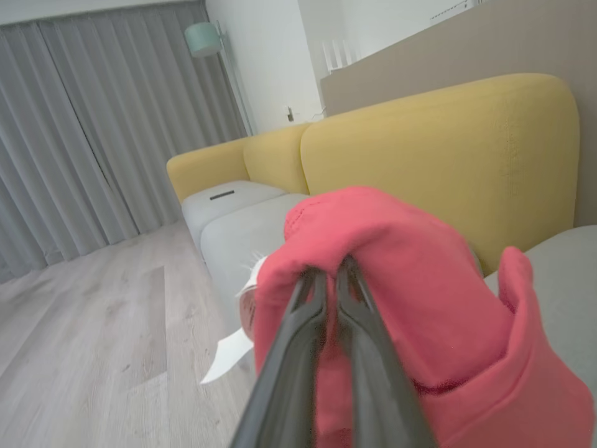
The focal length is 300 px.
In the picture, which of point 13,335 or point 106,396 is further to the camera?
point 13,335

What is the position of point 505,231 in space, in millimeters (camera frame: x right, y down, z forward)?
(492, 18, 673)

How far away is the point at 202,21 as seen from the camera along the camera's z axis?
326.9 centimetres

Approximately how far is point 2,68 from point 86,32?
2.439 ft

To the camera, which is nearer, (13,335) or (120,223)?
(13,335)

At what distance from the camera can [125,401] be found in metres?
0.999

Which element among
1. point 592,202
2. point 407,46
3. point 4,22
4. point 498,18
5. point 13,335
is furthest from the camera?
point 4,22

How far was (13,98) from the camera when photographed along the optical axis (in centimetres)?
279.6

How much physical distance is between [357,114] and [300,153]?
0.509m

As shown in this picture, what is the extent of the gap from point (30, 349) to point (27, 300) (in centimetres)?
96.4

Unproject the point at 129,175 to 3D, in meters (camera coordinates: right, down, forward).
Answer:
(-1.691, -0.482, 3.244)

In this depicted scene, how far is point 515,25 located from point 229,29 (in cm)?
268.9

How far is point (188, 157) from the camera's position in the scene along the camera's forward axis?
2.673 m

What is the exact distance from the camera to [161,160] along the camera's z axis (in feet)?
10.922

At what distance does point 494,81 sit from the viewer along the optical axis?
670mm

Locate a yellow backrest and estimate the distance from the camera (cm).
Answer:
[441,143], 74.7 cm

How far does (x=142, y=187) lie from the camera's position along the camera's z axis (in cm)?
330.2

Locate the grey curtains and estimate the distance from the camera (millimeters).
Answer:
(56, 124), 2932 millimeters

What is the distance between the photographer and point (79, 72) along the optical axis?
9.706ft
